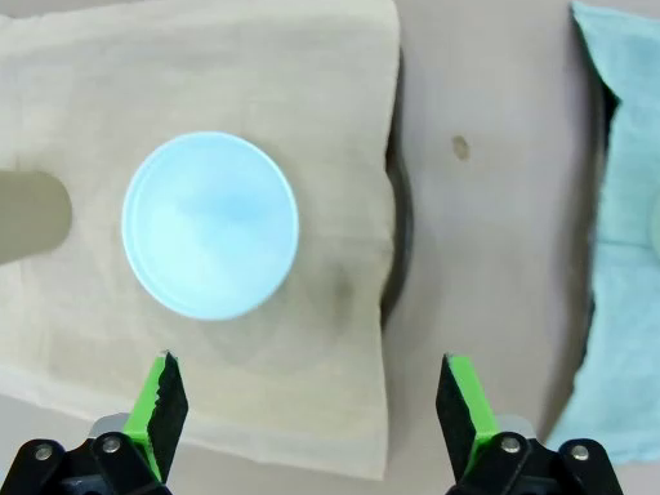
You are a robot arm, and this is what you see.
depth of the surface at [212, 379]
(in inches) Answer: That's 13.1 in.
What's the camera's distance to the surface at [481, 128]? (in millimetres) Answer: 299 mm, roughly.
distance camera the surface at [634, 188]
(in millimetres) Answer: Close to 278 mm.
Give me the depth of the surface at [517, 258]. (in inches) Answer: Its depth is about 12.1 in.
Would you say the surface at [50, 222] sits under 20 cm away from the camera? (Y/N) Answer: N
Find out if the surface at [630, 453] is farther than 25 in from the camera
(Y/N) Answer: N
